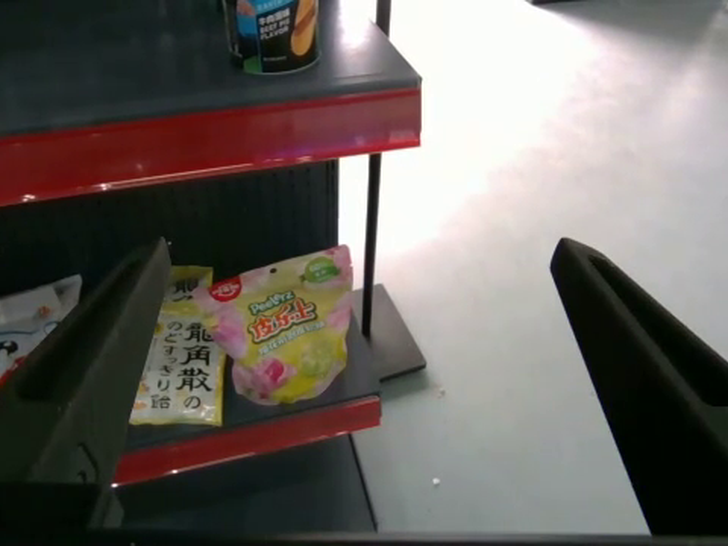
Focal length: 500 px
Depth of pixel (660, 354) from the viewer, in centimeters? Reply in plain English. Around 9.1 cm.
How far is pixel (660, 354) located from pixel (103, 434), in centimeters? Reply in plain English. Somewhere around 9.8 cm.
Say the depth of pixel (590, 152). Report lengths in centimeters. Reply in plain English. Looks like 210.6 cm.
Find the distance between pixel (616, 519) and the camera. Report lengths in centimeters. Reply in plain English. Roughly 117.5 cm.
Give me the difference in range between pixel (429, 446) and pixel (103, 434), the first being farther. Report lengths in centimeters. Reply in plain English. The gap is 115.8 cm.
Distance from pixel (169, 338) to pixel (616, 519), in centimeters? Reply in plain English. Just about 108.5 cm.
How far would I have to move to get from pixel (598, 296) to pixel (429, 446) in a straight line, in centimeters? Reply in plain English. Just about 121.6 cm.
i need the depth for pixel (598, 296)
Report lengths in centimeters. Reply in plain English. Roughly 10.7 cm from the viewpoint.
